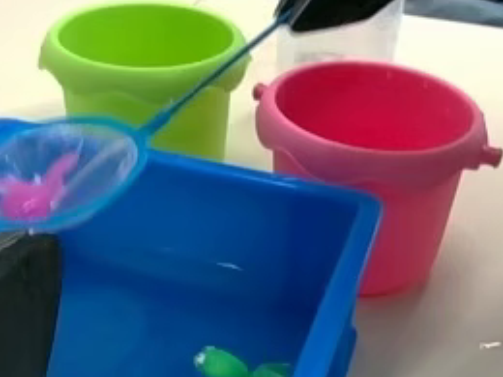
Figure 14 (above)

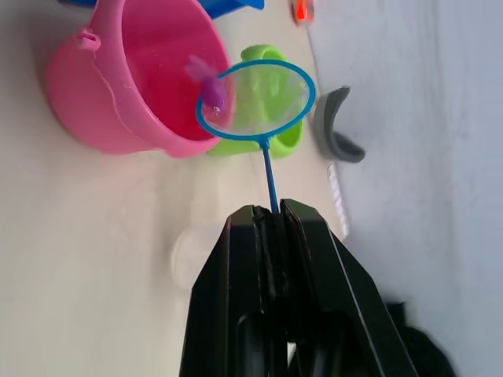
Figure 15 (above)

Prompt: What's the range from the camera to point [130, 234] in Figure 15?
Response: 27cm

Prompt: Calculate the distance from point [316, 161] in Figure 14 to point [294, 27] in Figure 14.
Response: 7cm

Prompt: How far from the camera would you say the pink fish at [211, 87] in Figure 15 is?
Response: 19cm

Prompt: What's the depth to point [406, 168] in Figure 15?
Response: 73cm

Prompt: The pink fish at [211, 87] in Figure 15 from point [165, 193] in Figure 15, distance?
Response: 15cm

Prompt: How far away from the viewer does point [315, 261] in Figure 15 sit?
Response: 6cm

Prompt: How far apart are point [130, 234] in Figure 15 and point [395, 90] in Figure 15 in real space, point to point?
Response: 64cm

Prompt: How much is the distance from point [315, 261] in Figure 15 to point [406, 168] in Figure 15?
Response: 76cm

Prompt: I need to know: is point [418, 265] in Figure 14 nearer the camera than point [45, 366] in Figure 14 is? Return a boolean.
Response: false

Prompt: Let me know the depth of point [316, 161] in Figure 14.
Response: 35cm

